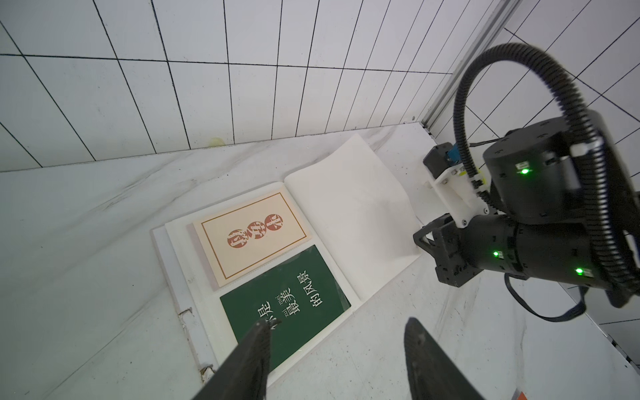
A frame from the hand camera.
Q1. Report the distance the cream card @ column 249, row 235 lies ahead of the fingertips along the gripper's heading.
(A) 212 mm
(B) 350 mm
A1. (A)

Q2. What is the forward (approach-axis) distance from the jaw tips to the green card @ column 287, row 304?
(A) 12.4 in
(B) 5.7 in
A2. (B)

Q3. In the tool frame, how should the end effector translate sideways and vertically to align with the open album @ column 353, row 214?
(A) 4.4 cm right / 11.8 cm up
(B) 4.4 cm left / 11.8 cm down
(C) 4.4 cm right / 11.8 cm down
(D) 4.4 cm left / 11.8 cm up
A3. (C)

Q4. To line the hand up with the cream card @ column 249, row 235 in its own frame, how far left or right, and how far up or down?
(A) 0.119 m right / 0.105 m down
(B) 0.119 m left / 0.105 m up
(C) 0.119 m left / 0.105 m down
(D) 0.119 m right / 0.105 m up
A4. (C)

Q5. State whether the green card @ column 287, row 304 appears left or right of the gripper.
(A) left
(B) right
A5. (A)

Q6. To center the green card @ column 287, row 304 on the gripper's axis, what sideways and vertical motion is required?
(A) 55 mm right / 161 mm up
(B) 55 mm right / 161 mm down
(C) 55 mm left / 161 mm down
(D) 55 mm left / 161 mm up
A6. (C)

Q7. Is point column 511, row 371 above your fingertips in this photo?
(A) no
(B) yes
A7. (A)

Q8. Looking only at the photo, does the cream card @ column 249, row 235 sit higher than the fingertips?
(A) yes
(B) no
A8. (A)

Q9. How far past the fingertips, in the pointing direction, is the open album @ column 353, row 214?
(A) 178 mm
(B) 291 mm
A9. (B)

